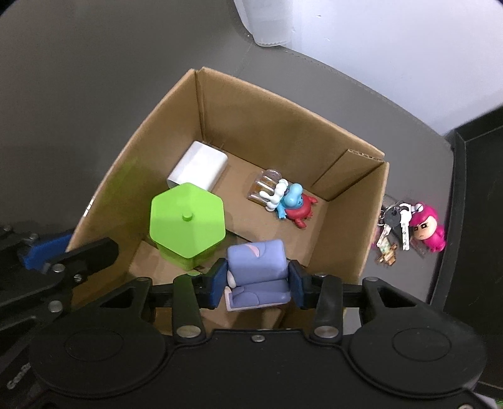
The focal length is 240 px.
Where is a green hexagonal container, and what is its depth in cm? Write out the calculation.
Location: (188, 223)
Edges: (160, 193), (213, 249)
Span in the image = sqrt((213 - 160)^2 + (249 - 193)^2) = 77 px
Physical span: about 5.6 cm
Depth = focal length * physical span / span in the image = 240 * 5.6 / 77 = 17.5 cm
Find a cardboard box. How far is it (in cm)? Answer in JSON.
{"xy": [346, 239], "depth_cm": 16.2}
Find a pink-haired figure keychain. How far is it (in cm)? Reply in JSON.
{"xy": [427, 226], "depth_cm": 21.1}
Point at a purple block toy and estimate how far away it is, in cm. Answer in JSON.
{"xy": [256, 267], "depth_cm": 13.1}
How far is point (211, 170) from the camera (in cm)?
19.9
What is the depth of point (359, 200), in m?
0.165
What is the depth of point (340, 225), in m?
0.181
